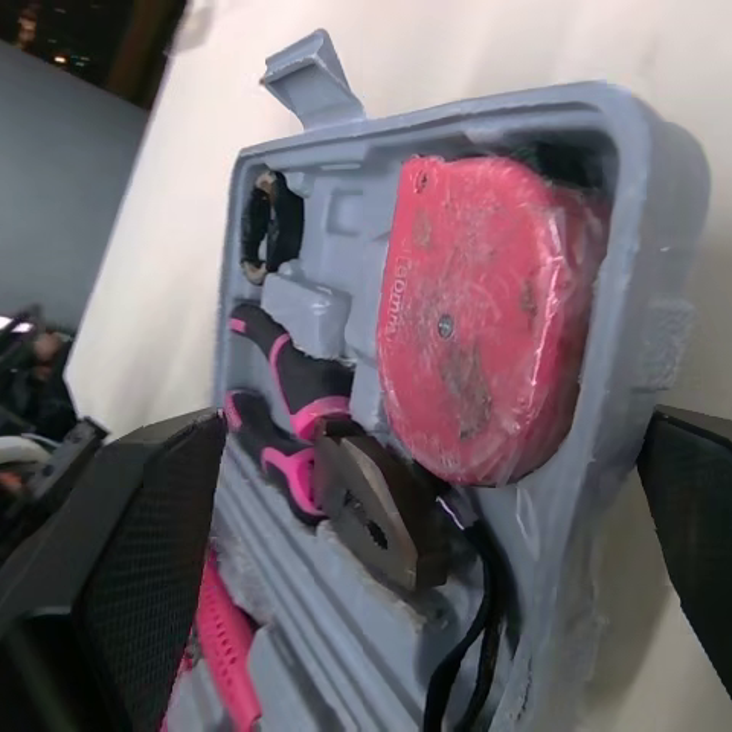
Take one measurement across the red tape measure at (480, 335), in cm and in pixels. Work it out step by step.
Physical size ≈ 5.4 cm
Endpoints: (455, 484), (511, 161)
Size in the image = √((511 − 455)² + (484 − 161)²) = 328 px
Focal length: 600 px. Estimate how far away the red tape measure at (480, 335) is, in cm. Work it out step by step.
Distance = focal length × physical size ÷ size in the image = 600 × 5.4 ÷ 328 = 9.9 cm
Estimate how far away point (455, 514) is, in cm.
11.8
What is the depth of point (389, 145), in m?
0.130
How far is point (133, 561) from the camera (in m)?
0.065
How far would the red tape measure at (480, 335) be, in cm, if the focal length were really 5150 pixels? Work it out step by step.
Distance = focal length × physical size ÷ size in the image = 5150 × 5.4 ÷ 328 = 84.8 cm
